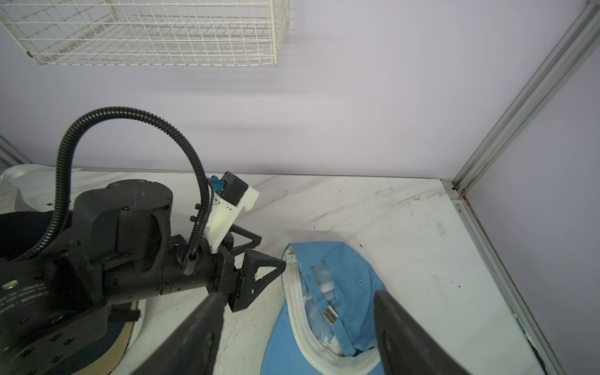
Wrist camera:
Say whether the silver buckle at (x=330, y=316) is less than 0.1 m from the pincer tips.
no
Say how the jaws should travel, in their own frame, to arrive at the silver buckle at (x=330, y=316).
right 0.054 m, down 0.246 m, forward 0.153 m
